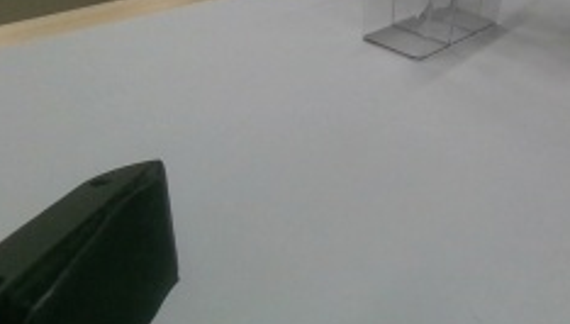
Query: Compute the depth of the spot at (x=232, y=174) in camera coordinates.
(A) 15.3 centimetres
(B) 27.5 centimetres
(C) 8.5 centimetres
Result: (B)
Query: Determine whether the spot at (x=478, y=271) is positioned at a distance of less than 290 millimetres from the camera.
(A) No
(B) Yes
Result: (B)
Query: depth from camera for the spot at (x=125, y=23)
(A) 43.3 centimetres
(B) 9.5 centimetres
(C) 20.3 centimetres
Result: (A)
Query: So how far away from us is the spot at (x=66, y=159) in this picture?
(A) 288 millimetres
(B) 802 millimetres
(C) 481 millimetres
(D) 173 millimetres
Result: (A)
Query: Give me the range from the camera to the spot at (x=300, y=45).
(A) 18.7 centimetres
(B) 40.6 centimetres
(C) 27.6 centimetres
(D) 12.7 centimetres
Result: (B)
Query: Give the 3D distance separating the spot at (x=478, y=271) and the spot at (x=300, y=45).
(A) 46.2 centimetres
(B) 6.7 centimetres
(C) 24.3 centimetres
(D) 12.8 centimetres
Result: (C)
